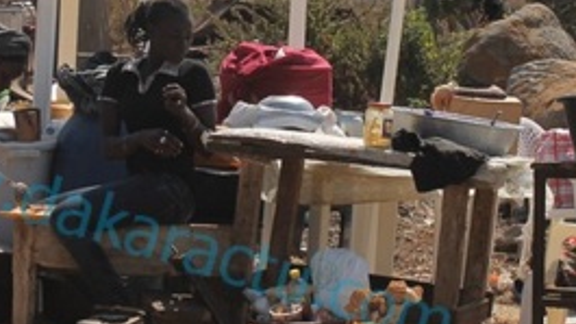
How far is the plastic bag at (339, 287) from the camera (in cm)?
733.8
